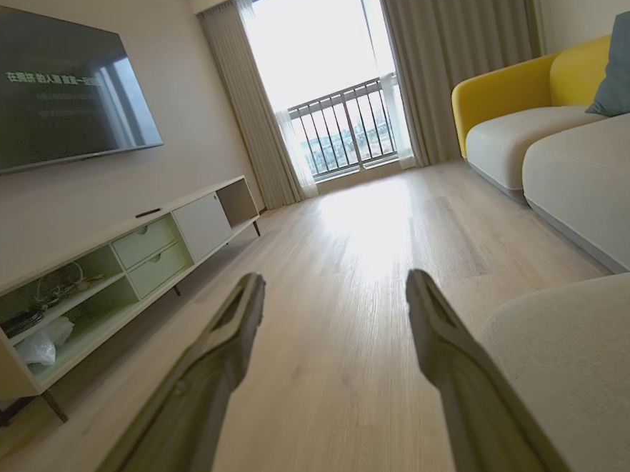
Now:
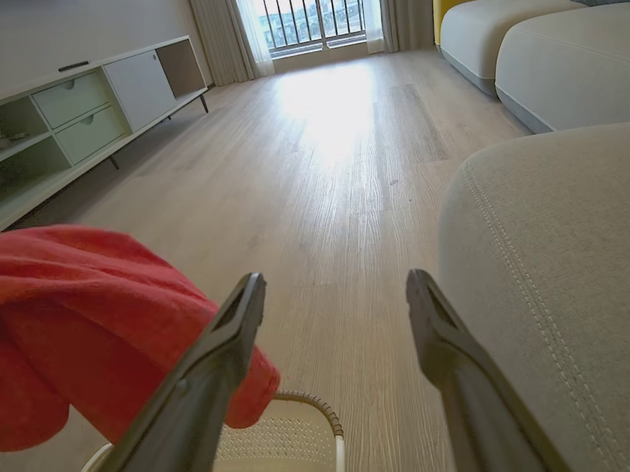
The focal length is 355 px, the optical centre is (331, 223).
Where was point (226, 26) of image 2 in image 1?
[275, 160]
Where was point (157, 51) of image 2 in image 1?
[217, 192]
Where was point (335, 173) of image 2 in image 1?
[377, 296]
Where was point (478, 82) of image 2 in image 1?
[507, 192]
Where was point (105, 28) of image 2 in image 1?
[175, 175]
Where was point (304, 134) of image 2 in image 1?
[347, 254]
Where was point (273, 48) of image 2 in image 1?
[316, 174]
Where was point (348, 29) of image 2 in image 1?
[382, 151]
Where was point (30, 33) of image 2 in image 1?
[114, 188]
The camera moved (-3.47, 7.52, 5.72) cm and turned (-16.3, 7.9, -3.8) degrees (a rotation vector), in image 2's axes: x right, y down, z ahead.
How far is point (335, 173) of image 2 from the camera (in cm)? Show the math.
Same point in image 1: (377, 296)
Lens distortion: small
With the camera's turn undone = (377, 296) rotated by (16.3, -7.9, 3.8) degrees = (326, 195)
Disparity in y = 195 - 173 = 22 px
Pixels from centre = 195 - 223 = -28 px
Depth = (focal length * move down - pixels from centre * move ahead) / disparity = (355 * 7.52 - (-28) * 5.72) / 22 = (2669.6 - (-160.16)) / 22 = 2829.76 / 22 = 128.6 cm
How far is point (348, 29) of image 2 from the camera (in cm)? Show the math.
Same point in image 1: (382, 151)
Lens distortion: small
With the camera's turn undone = (382, 151) rotated by (16.3, -7.9, 3.8) degrees = (344, 40)
Disparity in y = 40 - 29 = 11 px
Pixels from centre = 40 - 223 = -183 px
Depth = (focal length * move down - pixels from centre * move ahead) / disparity = (355 * 7.52 - (-183) * 5.72) / 11 = (2669.6 - (-1046.76)) / 11 = 3716.36 / 11 = 337.9 cm
